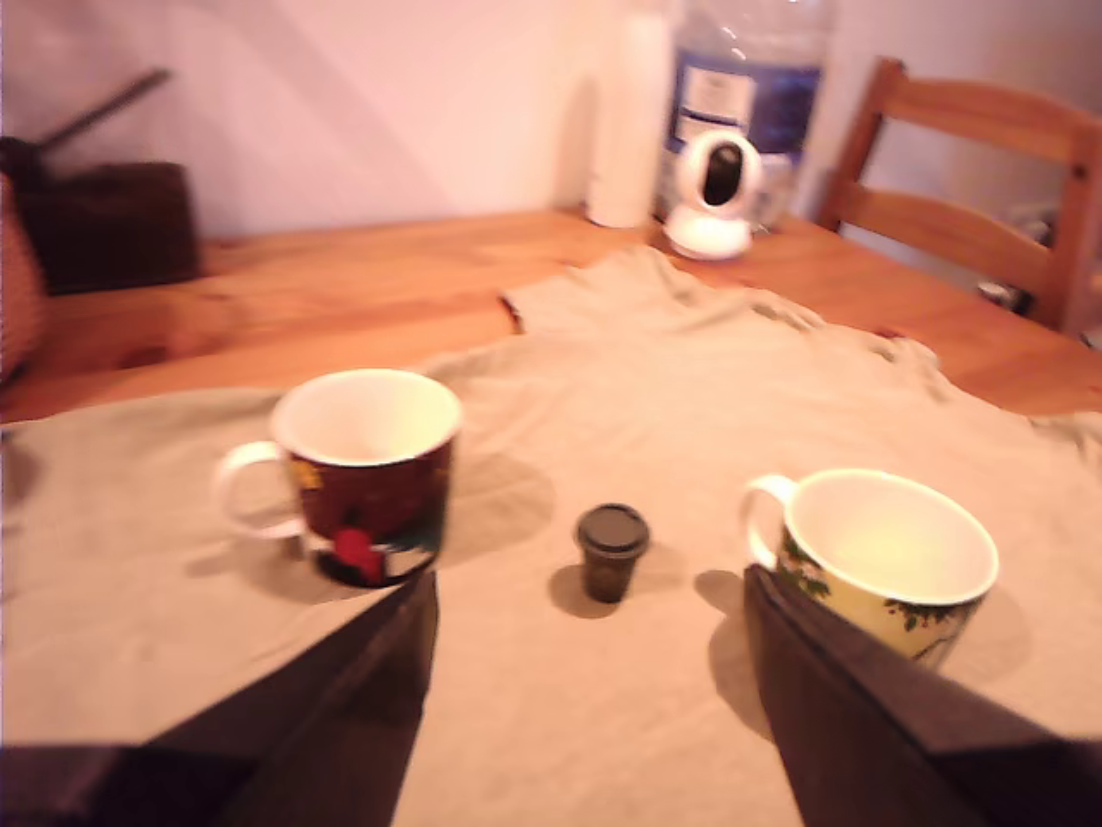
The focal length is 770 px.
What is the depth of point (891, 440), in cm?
51.1
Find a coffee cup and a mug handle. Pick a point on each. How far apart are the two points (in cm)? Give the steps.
Coffee cup: pixel (879, 547), depth ~ 35.7 cm
Mug handle: pixel (247, 455), depth ~ 35.6 cm
Gap in the image plane ~ 29.2 cm
Depth gap = 35.7 - 35.6 = 0.1 cm
Distance = sqrt(gap in the image plane**2 + depth gap**2) = sqrt(29.2**2 + 0.1**2) = 29.2 cm
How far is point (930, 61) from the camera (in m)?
0.945
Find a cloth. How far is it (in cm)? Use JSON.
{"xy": [651, 388], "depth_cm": 54.6}
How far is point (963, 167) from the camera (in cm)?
102.9
